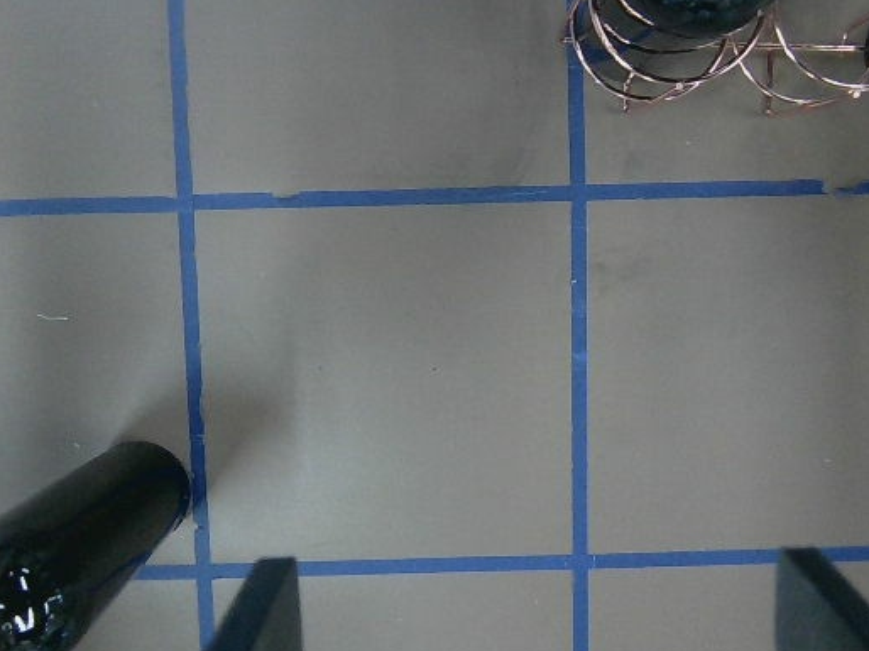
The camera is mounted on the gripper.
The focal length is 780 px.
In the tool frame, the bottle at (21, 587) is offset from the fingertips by 208 mm to the left, 89 mm down and 170 mm forward.
